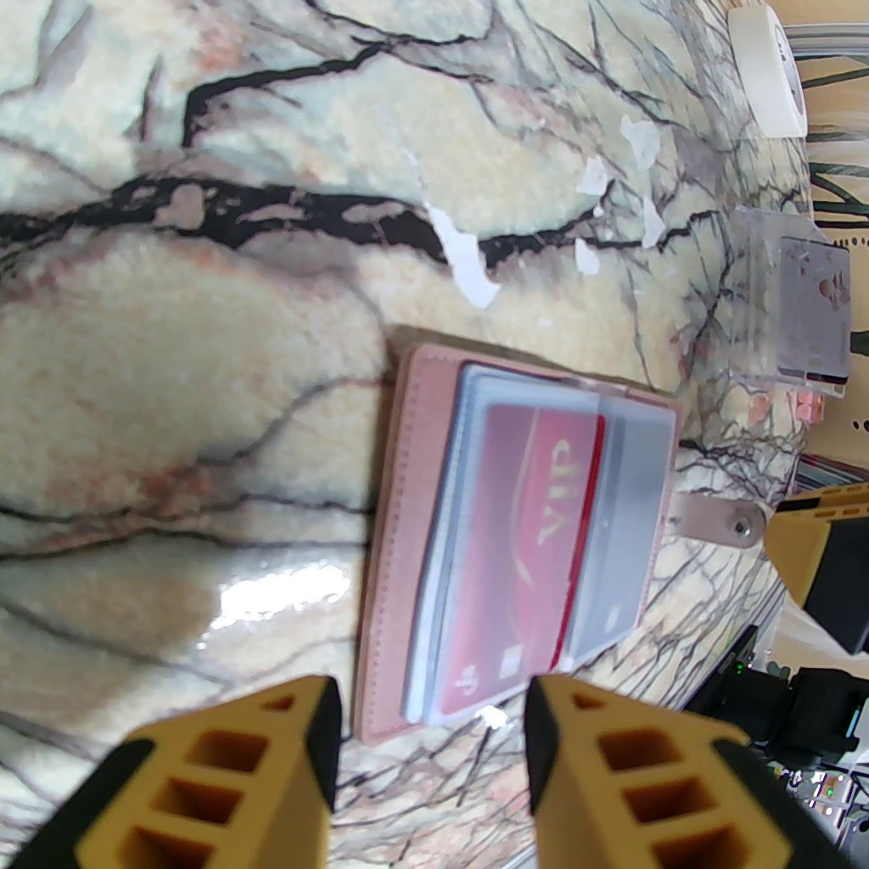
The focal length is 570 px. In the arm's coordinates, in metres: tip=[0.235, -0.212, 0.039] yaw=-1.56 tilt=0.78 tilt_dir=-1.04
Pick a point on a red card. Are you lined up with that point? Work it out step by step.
Red card: at (531, 490)
Spot straight below the gripper: (301, 613)
Offset right in the image ≈ 0.063 m
Offset up in the image ≈ 0.020 m
Image right, in the arm's axes = (cos(yaw), sin(yaw)) = (cos(-1.56), sin(-1.56)) = (0.011, -1.000)
Image up, in the arm's axes = (-sin(yaw), cos(yaw)) = (1.000, 0.011)
Move = offset right × image right + offset up × image up = 0.063 × (0.011, -1.000) + 0.020 × (1.000, 0.011) = (0.021, -0.063) m
Goal = tip + move = (0.235, -0.212) + (0.021, -0.063) = (0.256, -0.275) m
Distance to move = √(0.021² + (-0.063)²) = 0.066 m
Lined up (within 0.02 m)? 0.066 ≥ 0.02, so no
